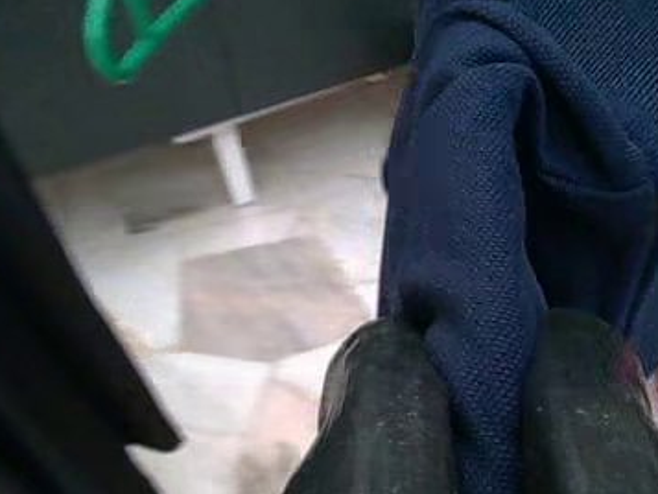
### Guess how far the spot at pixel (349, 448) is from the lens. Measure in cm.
approx. 6 cm

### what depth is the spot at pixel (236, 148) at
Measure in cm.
approx. 113 cm

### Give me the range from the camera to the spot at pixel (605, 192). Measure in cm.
approx. 10 cm

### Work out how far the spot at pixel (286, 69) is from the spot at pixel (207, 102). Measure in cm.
approx. 11 cm

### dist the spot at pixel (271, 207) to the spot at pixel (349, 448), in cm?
approx. 113 cm

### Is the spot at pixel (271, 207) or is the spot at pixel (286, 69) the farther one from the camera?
the spot at pixel (271, 207)

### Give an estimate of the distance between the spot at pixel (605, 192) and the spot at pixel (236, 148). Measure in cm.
approx. 106 cm

